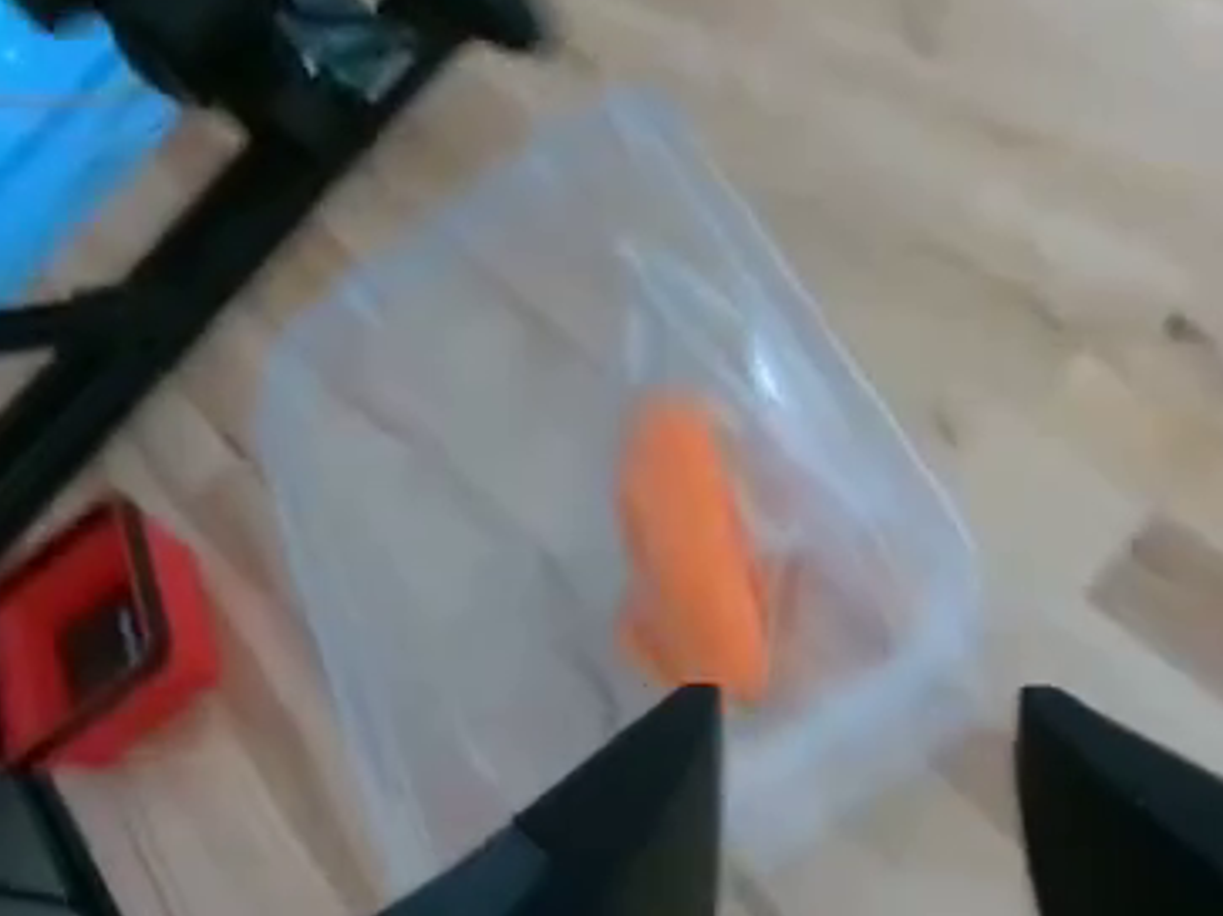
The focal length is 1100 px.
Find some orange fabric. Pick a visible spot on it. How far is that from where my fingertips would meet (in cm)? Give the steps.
Where the fingertips would meet: at (879, 730), depth ≈ 10.9 cm
Orange fabric: at (692, 611), depth ≈ 41.9 cm
Forward = object depth - fingertip depth = 41.9 - 10.9 = 31.0 cm
Right of the fingertips ≈ -4.1 cm
Down from the fingertips ≈ 0.7 cm
Straight-line distance = √(forward² + right² + down²) = √(31.0² + (-4.1)² + 0.7²) = 31.3 cm
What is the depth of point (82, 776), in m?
0.57
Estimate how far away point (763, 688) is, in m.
0.45
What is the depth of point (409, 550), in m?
0.55
